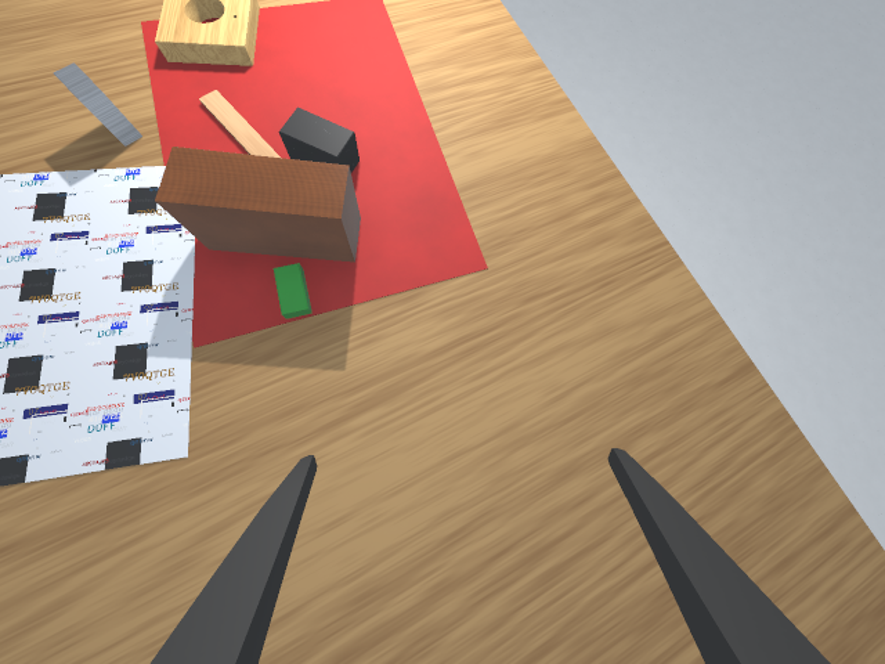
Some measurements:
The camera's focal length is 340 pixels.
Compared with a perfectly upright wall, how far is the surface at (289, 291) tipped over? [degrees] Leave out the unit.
90

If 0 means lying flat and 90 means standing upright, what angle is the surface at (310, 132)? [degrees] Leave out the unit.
0

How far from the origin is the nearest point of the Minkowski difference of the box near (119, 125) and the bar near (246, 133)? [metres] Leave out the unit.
0.071

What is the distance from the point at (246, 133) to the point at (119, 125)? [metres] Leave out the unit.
0.116

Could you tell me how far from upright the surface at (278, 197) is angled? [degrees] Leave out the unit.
90

